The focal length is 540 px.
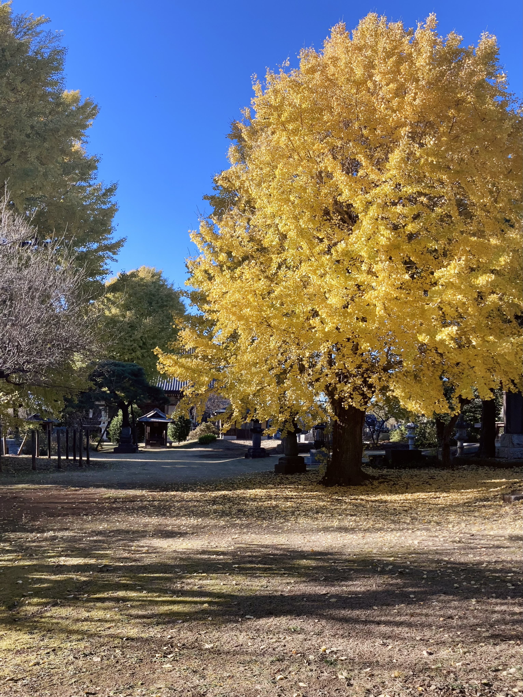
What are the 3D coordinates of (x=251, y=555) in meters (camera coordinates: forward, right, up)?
(6.77, -0.13, -2.58)

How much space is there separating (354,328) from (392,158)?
9.97 feet

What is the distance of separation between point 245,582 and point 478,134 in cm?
857

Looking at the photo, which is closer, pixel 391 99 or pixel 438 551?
pixel 438 551

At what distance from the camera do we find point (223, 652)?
153 inches

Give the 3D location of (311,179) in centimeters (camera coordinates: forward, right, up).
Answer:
(1152, 107, 359)

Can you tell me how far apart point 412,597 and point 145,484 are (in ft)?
38.4

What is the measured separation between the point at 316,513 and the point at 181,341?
5.62 m

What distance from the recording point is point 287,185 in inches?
428

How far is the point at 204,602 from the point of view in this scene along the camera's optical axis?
4.98 m

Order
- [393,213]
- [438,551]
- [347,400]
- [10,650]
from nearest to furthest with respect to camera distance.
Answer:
[10,650] < [438,551] < [393,213] < [347,400]

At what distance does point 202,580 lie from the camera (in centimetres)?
570

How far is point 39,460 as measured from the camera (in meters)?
22.6

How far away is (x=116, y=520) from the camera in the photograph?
9.77m

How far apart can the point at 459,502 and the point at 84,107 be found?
2409cm

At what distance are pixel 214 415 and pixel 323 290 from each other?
537 centimetres

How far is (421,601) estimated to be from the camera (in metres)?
4.93

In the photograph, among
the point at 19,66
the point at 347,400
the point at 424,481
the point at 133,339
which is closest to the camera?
the point at 347,400

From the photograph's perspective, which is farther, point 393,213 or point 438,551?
point 393,213

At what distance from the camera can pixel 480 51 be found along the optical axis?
1111 centimetres

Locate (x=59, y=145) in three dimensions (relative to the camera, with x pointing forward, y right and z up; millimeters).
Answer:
(20672, -7669, 7737)

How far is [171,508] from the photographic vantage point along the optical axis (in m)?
11.1

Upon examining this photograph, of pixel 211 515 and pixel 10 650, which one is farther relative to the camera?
pixel 211 515
